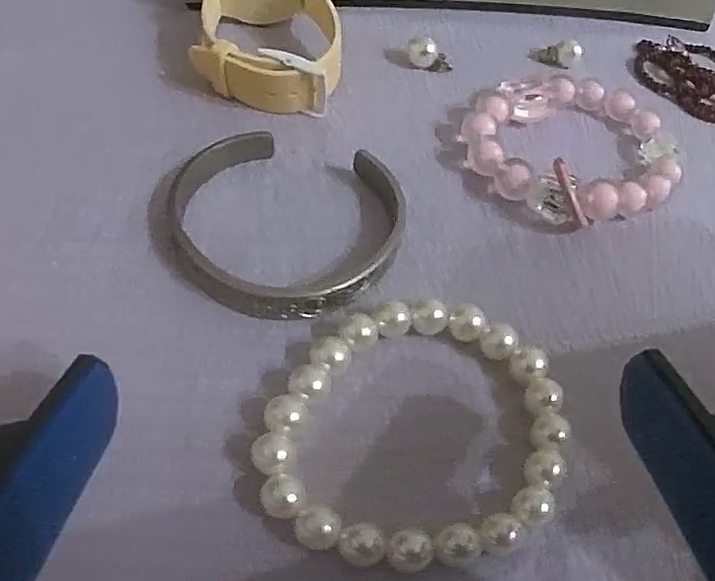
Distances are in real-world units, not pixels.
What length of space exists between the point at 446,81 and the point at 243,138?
9.0cm

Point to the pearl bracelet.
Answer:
(410, 438)

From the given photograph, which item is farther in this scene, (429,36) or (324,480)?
(429,36)

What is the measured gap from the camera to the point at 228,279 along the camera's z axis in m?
0.149

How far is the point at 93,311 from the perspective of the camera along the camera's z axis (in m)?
0.149

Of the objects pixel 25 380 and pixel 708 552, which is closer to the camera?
pixel 708 552

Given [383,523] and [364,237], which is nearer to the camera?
[383,523]

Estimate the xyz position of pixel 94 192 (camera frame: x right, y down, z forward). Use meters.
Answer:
(-0.082, -0.028, 0.175)

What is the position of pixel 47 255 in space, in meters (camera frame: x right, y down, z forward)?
(-0.089, -0.007, 0.158)

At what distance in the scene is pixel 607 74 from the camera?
0.243 meters

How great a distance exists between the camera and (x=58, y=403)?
0.302ft

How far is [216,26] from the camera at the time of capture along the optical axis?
22.3 centimetres

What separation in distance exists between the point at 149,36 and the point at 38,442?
206 mm

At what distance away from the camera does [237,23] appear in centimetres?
24.3

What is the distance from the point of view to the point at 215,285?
0.151 meters

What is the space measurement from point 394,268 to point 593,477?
7.7cm

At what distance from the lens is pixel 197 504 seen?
122 millimetres

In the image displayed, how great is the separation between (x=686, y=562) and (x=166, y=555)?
11.4 centimetres
